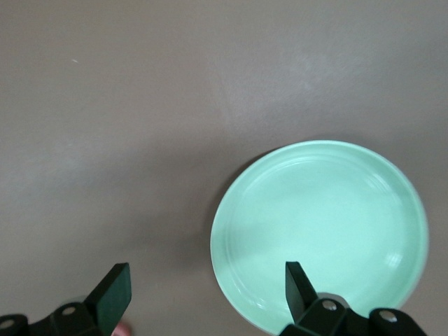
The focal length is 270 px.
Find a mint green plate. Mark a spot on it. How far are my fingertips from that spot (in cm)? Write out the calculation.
Where the fingertips would meet: at (207, 267), depth ≈ 16.4 cm
Mint green plate: at (327, 206), depth ≈ 26.6 cm
Ahead = object depth − fingertip depth = 26.6 − 16.4 = 10.2 cm
Right of the fingertips ≈ 11.1 cm
Down from the fingertips ≈ -2.3 cm
Distance = √(ahead² + right² + down²) = √(10.2² + 11.1² + (-2.3)²) = 15.2 cm
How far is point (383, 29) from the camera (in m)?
0.242
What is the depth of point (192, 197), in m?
0.274
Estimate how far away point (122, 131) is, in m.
0.268
